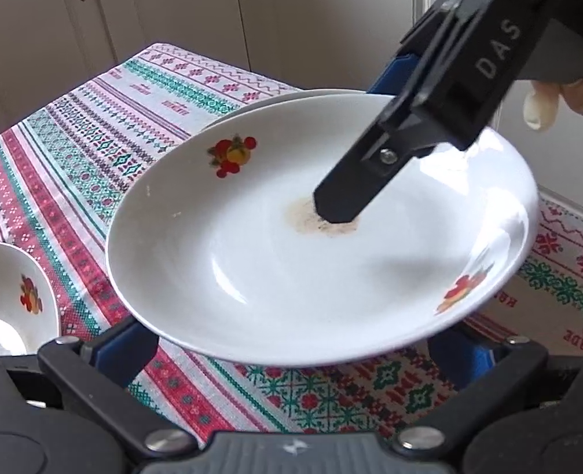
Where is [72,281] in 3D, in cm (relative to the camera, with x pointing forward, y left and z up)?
(23.1, 13.0, -2.8)

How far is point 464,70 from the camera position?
9.9 centimetres

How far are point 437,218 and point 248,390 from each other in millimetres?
111

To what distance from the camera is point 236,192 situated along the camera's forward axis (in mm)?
208

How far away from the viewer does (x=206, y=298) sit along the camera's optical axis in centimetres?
16.1

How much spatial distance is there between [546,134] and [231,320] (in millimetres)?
717

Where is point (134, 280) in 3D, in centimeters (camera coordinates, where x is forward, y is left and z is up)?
(14.8, 5.6, -1.6)

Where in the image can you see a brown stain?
[306,218]

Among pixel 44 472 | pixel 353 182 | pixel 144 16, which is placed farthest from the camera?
pixel 144 16

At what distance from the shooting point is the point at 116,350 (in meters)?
0.11

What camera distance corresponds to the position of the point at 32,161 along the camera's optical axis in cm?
33.1

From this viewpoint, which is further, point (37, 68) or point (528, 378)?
point (37, 68)

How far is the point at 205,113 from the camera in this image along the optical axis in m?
0.34

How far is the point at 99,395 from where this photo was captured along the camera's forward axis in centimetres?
7.3

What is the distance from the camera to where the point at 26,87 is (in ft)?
2.48

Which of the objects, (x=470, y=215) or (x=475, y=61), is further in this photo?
(x=470, y=215)

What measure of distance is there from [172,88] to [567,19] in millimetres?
342

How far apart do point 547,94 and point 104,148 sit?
0.32 meters
